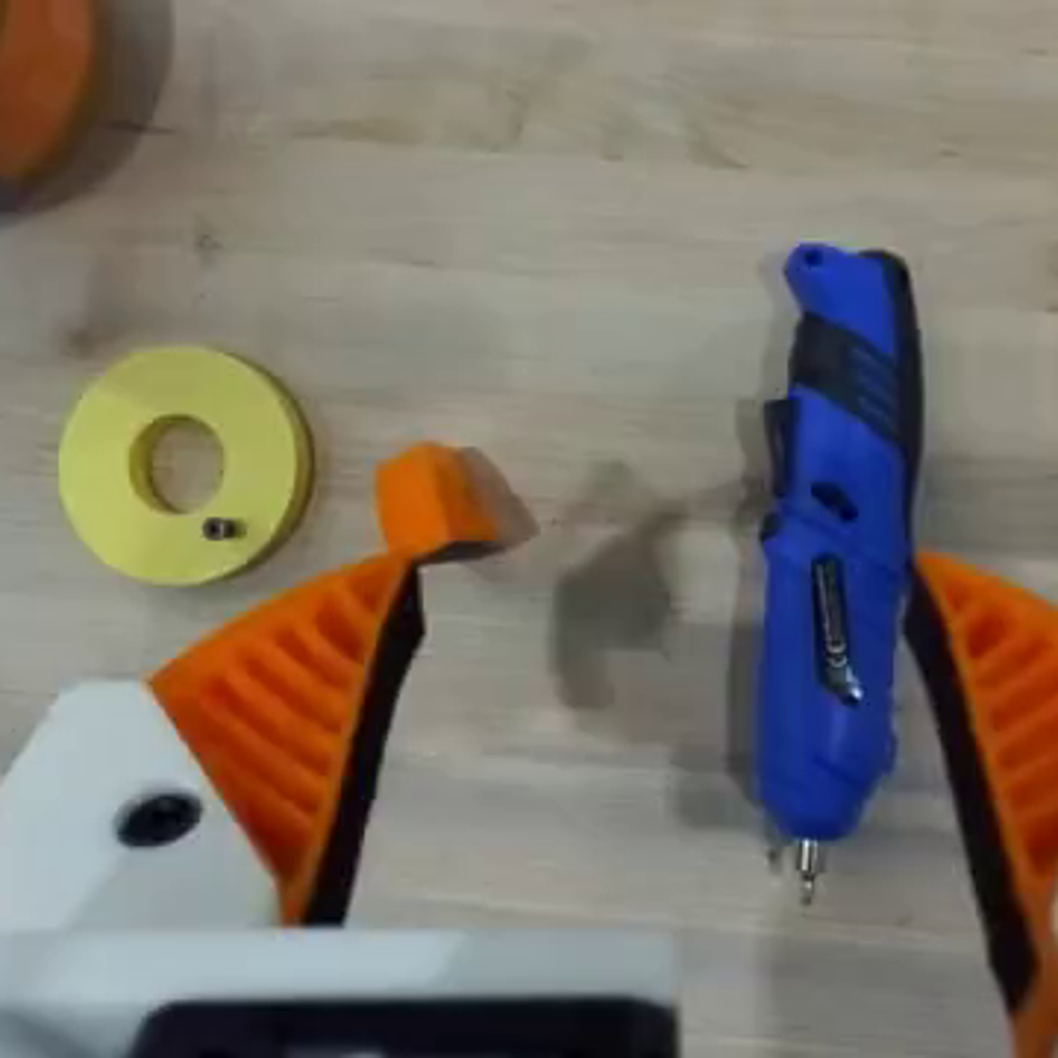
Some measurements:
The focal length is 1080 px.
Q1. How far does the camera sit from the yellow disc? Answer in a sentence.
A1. From the lens, the yellow disc is about 39.5 cm away.

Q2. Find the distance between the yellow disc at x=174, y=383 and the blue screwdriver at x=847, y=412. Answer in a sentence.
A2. The real-world distance between the yellow disc at x=174, y=383 and the blue screwdriver at x=847, y=412 is approximately 24.4 cm.

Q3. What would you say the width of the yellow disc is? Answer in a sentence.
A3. The estimated width of the yellow disc is 9.3 cm.

